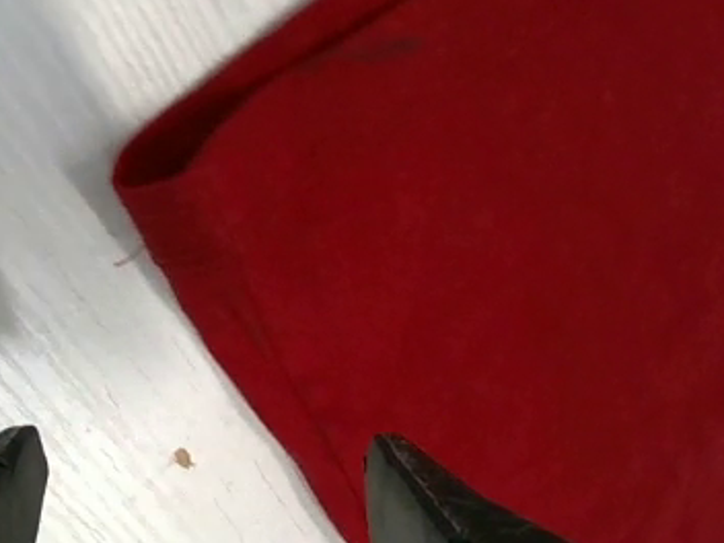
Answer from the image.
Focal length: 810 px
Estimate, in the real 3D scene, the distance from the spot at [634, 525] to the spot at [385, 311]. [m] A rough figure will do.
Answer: Roughly 0.16 metres.
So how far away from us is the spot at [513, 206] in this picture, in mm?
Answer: It's about 203 millimetres away.
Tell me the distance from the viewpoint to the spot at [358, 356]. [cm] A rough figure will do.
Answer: Its depth is about 20 centimetres.
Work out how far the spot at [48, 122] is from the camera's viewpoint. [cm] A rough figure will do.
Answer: That's 14 centimetres.
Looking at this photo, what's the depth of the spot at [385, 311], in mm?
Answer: Close to 199 millimetres.
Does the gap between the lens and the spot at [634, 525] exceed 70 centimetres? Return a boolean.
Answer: False
